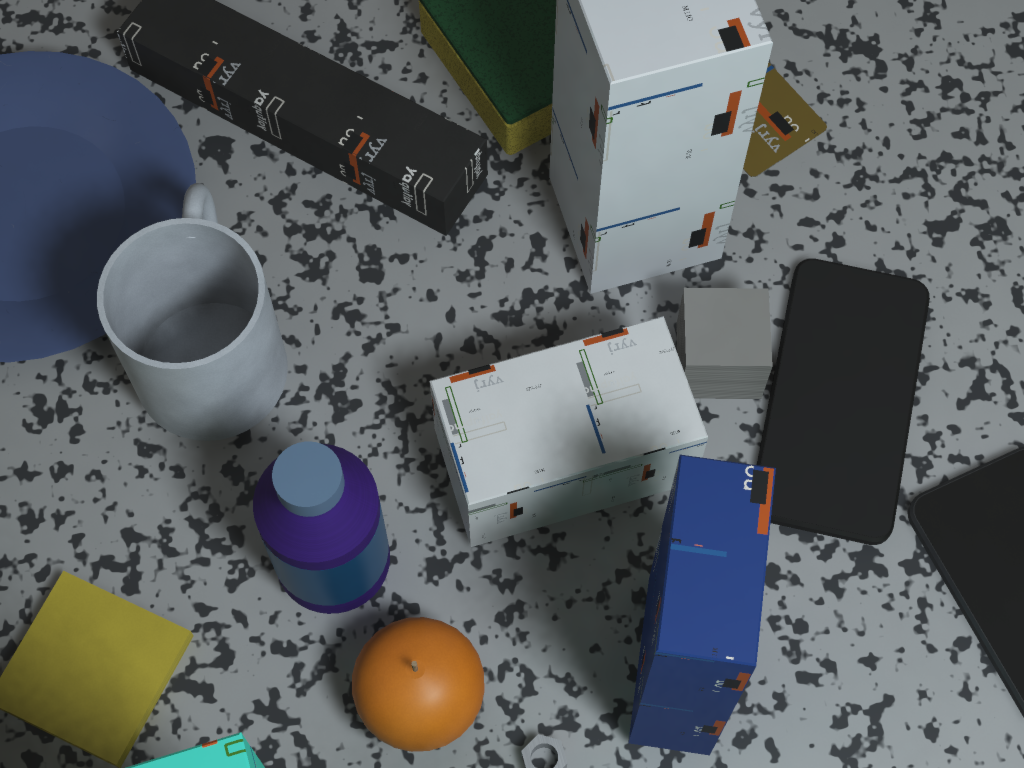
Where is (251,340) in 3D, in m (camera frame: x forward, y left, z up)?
(0.830, 0.122, 0.020)

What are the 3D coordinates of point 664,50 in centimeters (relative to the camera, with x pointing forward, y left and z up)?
(75.1, -6.4, 14.1)

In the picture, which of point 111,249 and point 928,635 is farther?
point 111,249

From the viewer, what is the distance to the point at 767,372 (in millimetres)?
877

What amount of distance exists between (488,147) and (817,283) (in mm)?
192

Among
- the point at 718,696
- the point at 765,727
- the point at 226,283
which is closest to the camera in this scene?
the point at 718,696

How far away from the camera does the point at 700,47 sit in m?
0.752

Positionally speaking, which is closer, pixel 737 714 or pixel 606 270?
pixel 737 714

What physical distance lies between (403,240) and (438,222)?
0.023 meters

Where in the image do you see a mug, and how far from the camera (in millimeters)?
[193, 316], 922 millimeters

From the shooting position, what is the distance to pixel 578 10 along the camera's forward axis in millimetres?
768

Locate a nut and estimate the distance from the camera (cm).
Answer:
(544, 743), 83.0 cm

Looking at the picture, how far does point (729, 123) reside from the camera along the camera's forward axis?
80.7 centimetres

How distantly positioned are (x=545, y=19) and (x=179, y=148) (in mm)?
207

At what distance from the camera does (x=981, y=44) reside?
3.255ft

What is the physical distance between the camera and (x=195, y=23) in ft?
3.121

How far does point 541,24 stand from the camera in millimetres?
951

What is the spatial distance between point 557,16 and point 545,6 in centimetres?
14.3

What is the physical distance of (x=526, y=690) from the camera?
0.850 m
